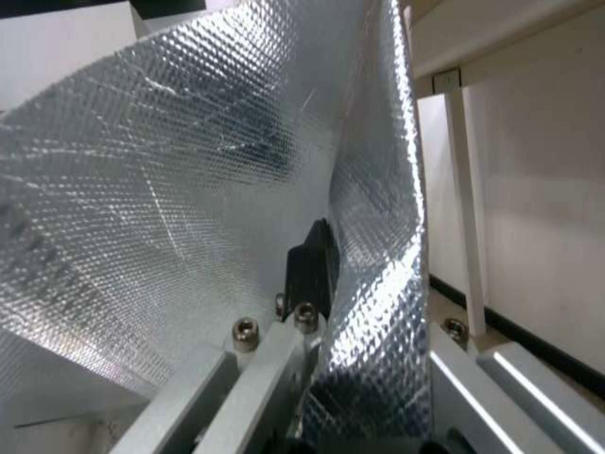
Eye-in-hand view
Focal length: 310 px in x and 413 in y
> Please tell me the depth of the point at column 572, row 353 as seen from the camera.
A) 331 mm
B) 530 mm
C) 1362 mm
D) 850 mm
D)
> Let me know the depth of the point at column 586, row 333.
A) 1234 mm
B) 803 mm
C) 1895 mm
B)
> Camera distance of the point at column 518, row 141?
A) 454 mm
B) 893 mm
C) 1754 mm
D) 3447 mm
B)
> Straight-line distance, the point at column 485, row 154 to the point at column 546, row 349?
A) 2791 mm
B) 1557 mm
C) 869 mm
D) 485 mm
D)
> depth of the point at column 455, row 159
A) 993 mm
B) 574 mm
A)
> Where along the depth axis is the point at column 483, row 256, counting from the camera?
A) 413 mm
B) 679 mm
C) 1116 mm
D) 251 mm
C)
